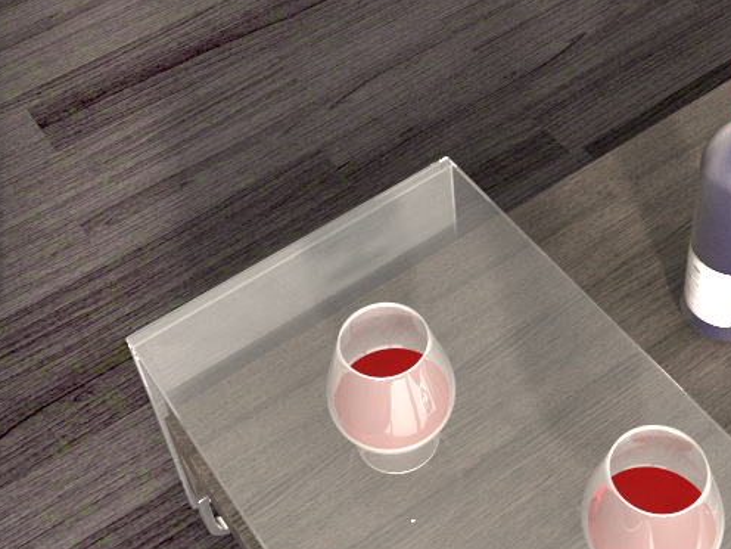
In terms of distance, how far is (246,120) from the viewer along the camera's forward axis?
2013 mm

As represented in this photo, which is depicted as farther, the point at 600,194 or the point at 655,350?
the point at 600,194

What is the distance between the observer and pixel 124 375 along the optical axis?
1748 millimetres

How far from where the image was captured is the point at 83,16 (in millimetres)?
2201

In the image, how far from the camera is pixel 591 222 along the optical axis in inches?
59.3

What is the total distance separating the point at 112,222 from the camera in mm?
1912

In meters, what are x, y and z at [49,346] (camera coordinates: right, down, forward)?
(-0.42, 0.09, 1.79)

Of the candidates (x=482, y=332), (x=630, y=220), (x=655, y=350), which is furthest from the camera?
(x=630, y=220)

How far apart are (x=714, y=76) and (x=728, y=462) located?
939 mm

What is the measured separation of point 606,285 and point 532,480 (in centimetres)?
32

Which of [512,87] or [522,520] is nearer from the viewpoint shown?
[522,520]

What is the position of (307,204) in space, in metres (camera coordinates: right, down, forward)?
(-0.08, -0.10, 1.90)

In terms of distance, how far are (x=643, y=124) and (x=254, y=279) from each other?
31.5 inches

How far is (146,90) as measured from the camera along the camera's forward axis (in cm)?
207

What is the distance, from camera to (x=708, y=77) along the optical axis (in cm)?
198

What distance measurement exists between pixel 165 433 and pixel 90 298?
41cm

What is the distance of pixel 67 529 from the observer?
5.32 feet

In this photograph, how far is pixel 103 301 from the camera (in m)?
1.83

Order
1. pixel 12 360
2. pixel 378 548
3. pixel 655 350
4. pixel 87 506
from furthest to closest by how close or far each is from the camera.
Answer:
1. pixel 12 360
2. pixel 87 506
3. pixel 655 350
4. pixel 378 548

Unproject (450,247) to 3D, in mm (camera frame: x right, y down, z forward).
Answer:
(89, -29, 1376)

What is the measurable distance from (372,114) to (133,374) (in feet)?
1.79

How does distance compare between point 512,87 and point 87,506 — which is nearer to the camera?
point 87,506

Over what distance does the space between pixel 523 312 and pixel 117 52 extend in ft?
3.53
